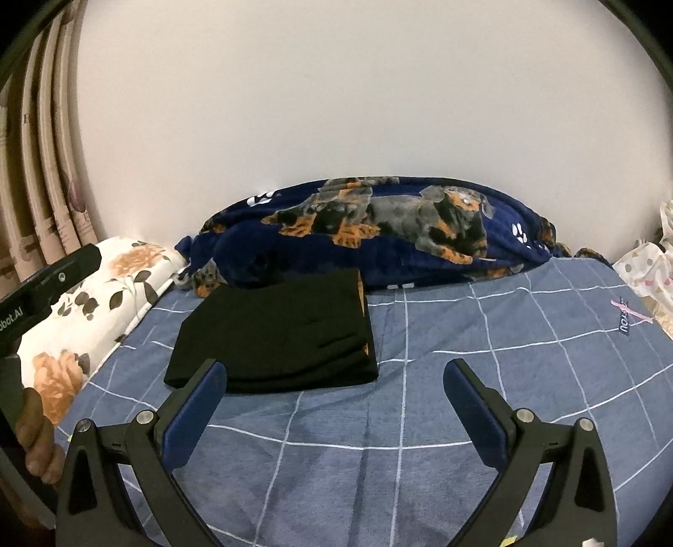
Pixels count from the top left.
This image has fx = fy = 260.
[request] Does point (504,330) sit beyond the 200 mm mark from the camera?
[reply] yes
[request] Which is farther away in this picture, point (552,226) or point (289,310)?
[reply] Looks like point (552,226).
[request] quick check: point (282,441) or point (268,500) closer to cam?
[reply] Looks like point (268,500).
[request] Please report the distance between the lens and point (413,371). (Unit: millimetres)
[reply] 295 mm.
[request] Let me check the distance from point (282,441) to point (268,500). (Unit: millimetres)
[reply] It comes to 72 mm.
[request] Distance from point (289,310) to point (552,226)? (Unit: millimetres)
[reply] Just about 647 mm.
